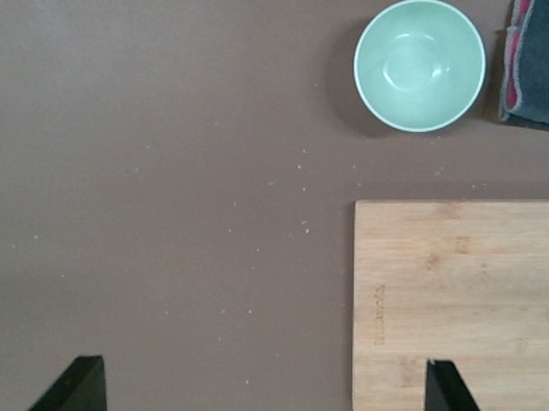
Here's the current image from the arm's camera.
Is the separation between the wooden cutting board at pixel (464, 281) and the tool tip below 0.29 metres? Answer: no
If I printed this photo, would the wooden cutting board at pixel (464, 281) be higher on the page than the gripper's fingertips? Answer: yes
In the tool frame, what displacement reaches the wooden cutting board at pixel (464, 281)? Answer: 0.179 metres to the right / 0.098 metres down / 0.394 metres forward
